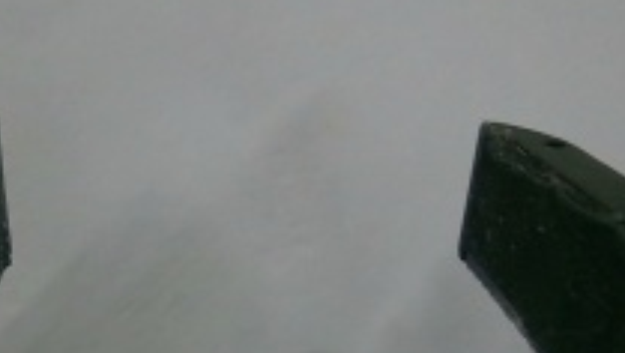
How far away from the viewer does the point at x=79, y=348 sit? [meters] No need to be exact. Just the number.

0.12

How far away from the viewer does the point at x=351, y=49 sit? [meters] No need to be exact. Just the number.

0.17

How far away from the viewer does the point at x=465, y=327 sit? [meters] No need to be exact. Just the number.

0.15

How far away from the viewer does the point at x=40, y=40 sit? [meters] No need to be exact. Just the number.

0.15

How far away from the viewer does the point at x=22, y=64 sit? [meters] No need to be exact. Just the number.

0.14

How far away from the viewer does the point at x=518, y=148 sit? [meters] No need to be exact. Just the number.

0.10

